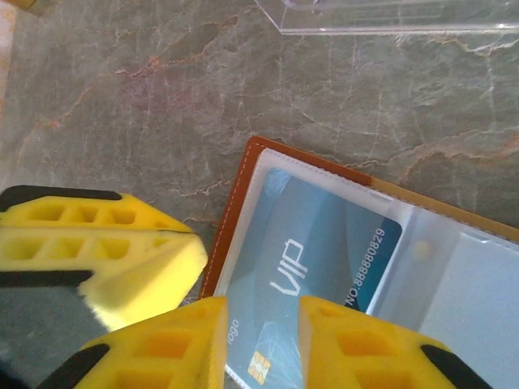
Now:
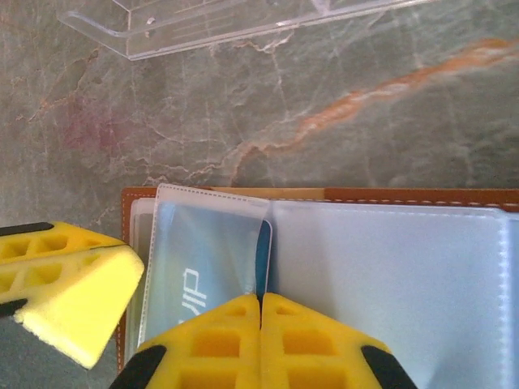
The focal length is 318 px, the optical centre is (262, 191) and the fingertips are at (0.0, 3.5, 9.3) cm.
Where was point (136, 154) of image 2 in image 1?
[271, 132]
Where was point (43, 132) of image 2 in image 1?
[148, 90]
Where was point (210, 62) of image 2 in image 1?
[394, 53]
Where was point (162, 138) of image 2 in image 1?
[310, 121]
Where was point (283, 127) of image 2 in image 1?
[485, 138]
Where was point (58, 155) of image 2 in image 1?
[165, 116]
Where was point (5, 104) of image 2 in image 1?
[103, 55]
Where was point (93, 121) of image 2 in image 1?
[218, 90]
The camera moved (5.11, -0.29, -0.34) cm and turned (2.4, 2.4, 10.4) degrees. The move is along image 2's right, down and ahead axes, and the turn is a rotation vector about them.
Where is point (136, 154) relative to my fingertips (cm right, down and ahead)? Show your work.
Match in image 1: (271, 132)
Lens distortion: small
With the camera's turn undone = (271, 132) rotated by (-2.4, -2.4, -10.4) degrees = (248, 146)
Shift in x = 248 - 136 = 112 px
Pixels from centre = 248 - 262 = -14 px
Depth = (focal length × move right - pixels from centre × move ahead) / shift = (318 × 5.11 - (-14) × (-0.34)) / 112 = (1624.98 - 4.76) / 112 = 1620.22 / 112 = 14.5 cm
Right of the camera = (x - centre x) × depth / focal length = (136 - 262) × 14.5 / 318 = -5.7 cm
Down from the camera = (y - centre y) × depth / focal length = (154 - 191) × 14.5 / 318 = -1.7 cm
Offset = (right, down, depth) - fingertips = (-5.7, -1.7, 14.5) - (0.0, 3.5, 9.3) = (-5.7, -5.2, 5.2) cm
Between the fingers? no
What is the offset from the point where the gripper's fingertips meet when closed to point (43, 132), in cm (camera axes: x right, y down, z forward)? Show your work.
Match in image 1: (148, 90)
Lens distortion: small
With the camera's turn undone = (148, 90) rotated by (-2.4, -2.4, -10.4) degrees = (119, 126)
Shift in x = 119 - 43 = 76 px
Pixels from centre = 119 - 262 = -143 px
Depth = (focal length × move right - pixels from centre × move ahead) / shift = (318 × 5.11 - (-143) × (-0.34)) / 76 = (1624.98 - 48.62) / 76 = 1576.36 / 76 = 20.7 cm
Right of the camera ≈ -14.5 cm
Down from the camera ≈ -3.9 cm
Offset = (right, down, depth) - fingertips = (-14.5, -3.9, 20.7) - (0.0, 3.5, 9.3) = (-14.5, -7.4, 11.4) cm
Between the fingers? no
